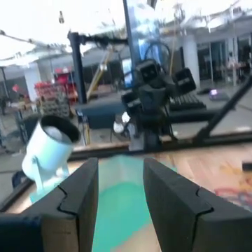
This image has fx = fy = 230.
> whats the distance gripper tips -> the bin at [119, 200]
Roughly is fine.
approx 310 mm
